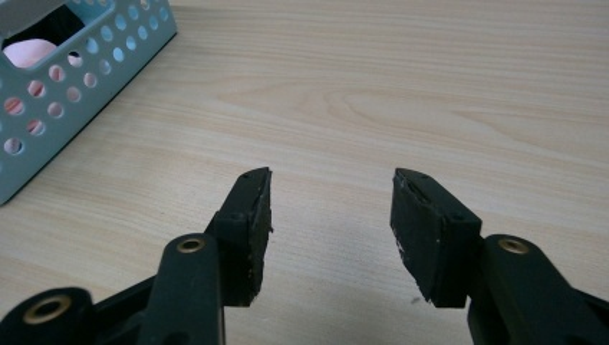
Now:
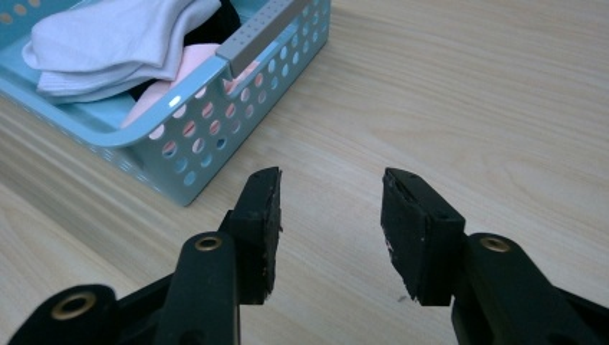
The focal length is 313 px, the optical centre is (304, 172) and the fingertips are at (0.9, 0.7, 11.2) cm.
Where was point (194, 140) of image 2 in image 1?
out of view
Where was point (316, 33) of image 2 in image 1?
[155, 21]
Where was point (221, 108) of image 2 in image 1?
[17, 83]
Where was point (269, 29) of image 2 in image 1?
out of view
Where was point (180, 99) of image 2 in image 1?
out of view
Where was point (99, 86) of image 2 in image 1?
out of view
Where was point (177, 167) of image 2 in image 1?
out of view
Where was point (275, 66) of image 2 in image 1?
[98, 48]
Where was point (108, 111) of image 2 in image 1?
out of view
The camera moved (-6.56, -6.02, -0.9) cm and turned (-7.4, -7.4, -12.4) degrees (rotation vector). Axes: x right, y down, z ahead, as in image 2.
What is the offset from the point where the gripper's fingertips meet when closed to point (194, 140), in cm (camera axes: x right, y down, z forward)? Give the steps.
Match in image 1: out of view, so can't triangulate
Estimated depth: about 17.1 cm
Right of the camera = (x - centre x) * depth / focal length = (194 - 304) * 17.1 / 313 = -6.0 cm
Down from the camera = (y - centre y) * depth / focal length = (140 - 172) * 17.1 / 313 = -1.7 cm
Offset = (right, down, depth) - fingertips = (-6.0, -1.7, 17.1) - (0.9, 0.7, 11.2) = (-6.9, -2.4, 5.9) cm
Between the fingers? no
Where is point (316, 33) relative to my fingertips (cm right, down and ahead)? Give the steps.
Match in image 1: (155, 21)
Lens distortion: small
Without the rotation = (155, 21) rotated by (7.4, 7.4, 12.4) degrees = (233, -50)
Parallax in x = 233 - 316 = -83 px
Pixels from centre = 233 - 304 = -71 px
Depth = (focal length * move right - pixels from centre * move ahead) / parallax = (313 * (-6.56) - (-71) * (-0.9)) / (-83) = (-2053.28 - 63.9) / (-83) = -2117.18 / (-83) = 25.5 cm
Right of the camera = (x - centre x) * depth / focal length = (316 - 304) * 25.5 / 313 = 1.0 cm
Down from the camera = (y - centre y) * depth / focal length = (33 - 172) * 25.5 / 313 = -11.3 cm
Offset = (right, down, depth) - fingertips = (1.0, -11.3, 25.5) - (0.9, 0.7, 11.2) = (0.1, -12.0, 14.3) cm
Between the fingers? no
